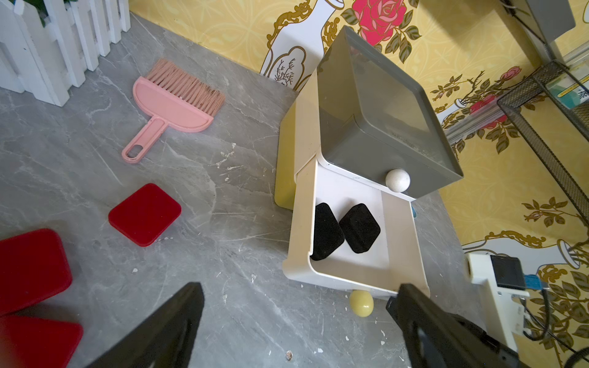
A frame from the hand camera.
Going 0.098 meters along the direction the fingers point: short of the black velvety rounded-square box at column 359, row 225 still?
(1) No
(2) Yes
2
Are the gripper fingertips closer than 0.5 meters to the pale knob at column 397, row 180?
(1) No
(2) Yes
2
Is the black velvety rounded-square box at column 359, row 225 on the gripper's right or left side?
(1) right
(2) left
1
